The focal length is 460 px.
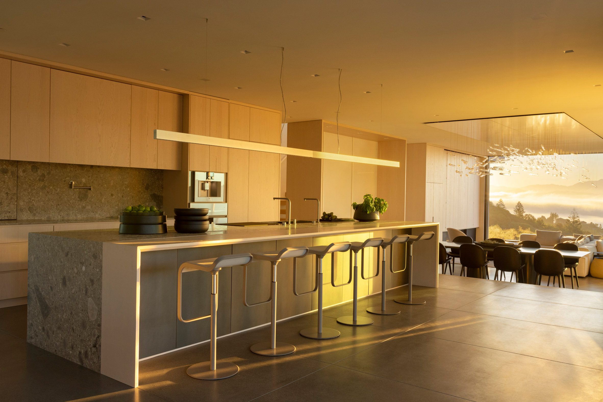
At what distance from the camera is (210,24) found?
12.8ft

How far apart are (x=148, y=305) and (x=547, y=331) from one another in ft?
11.4

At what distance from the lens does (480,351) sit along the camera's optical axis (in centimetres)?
354

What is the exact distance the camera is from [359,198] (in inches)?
407

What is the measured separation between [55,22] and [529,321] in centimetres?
516

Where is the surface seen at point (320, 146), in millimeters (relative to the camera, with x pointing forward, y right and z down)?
(8461, 358, -1015)

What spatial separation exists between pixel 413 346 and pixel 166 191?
14.2 feet

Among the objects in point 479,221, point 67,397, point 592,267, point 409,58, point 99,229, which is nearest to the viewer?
point 67,397

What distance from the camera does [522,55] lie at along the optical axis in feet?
14.7

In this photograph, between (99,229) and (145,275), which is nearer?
(145,275)

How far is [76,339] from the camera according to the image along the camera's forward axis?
317 centimetres

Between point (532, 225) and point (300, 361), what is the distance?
13.1m

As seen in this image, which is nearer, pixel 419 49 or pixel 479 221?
pixel 419 49

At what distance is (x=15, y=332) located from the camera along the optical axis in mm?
3863

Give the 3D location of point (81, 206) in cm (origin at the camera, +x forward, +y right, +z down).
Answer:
(577, -279, 7)

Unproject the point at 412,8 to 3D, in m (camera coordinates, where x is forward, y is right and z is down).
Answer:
(3.49, 0.85, -1.47)

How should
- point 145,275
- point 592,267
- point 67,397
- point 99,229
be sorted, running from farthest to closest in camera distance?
point 592,267, point 99,229, point 145,275, point 67,397

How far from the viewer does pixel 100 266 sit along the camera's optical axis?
3.00 metres

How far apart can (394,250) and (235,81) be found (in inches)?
121

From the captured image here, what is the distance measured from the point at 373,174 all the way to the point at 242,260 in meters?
8.17

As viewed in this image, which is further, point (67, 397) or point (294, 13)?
point (294, 13)

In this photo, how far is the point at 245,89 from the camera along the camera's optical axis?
6168mm

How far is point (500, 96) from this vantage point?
6.17 metres
